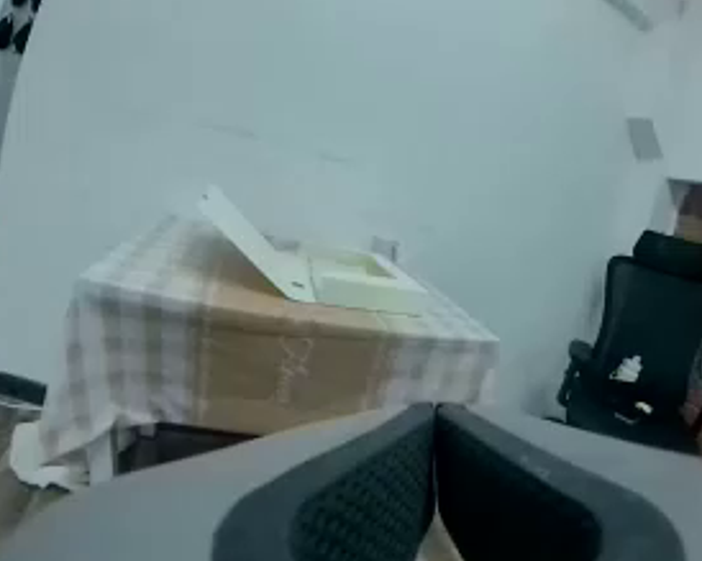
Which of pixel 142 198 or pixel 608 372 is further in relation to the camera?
pixel 608 372

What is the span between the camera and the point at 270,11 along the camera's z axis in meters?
1.003

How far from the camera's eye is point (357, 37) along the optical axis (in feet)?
3.526

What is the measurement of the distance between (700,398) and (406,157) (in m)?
1.568

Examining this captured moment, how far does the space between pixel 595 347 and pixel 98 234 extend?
1.894 meters

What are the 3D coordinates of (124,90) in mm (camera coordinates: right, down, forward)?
(-686, -527, 1000)

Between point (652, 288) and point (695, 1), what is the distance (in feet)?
4.883

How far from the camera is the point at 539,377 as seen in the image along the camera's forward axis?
168.5 centimetres

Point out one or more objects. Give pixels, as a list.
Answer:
- box [344, 272]

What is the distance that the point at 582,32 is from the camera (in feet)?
3.952

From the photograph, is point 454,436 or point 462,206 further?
point 462,206

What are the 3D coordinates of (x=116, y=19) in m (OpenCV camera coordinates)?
(-0.725, -0.728, 0.923)

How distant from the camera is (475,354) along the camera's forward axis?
2.589ft

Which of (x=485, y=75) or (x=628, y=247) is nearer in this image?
(x=485, y=75)

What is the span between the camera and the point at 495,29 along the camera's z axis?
114.2cm

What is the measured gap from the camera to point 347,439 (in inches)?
4.07

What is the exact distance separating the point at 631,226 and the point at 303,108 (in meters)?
1.531

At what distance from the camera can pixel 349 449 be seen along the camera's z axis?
3.82 inches
